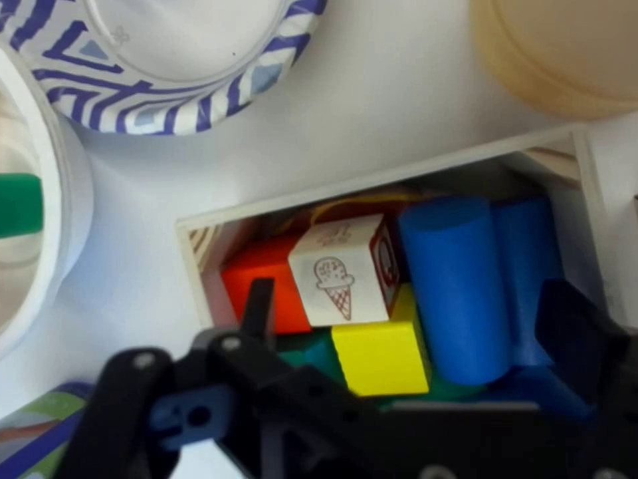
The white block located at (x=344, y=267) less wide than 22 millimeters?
No

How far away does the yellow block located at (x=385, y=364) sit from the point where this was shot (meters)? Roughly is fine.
0.17 meters

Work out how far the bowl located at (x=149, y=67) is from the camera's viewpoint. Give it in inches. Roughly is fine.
9 inches

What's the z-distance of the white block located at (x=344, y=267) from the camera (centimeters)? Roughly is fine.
17 centimeters

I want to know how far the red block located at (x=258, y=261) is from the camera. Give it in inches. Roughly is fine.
7 inches

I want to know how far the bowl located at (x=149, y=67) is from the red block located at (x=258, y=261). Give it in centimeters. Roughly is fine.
11 centimeters

